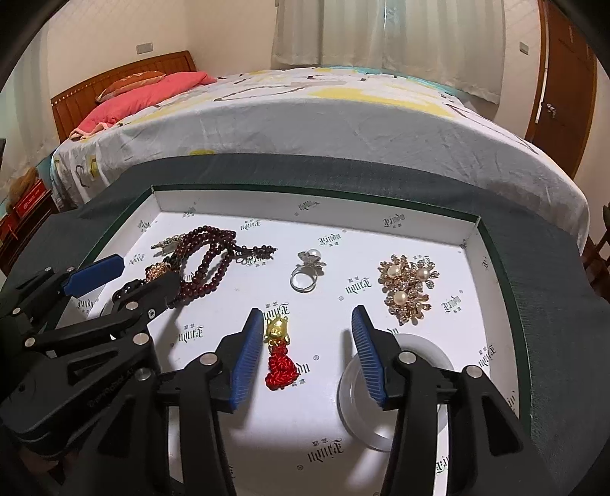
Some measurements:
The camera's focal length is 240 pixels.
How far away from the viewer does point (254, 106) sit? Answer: 332 millimetres
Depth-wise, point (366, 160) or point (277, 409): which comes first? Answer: point (277, 409)
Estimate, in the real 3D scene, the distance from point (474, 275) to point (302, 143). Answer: 303 millimetres
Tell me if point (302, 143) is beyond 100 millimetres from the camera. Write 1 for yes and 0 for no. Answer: 1
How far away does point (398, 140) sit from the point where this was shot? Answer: 295 millimetres
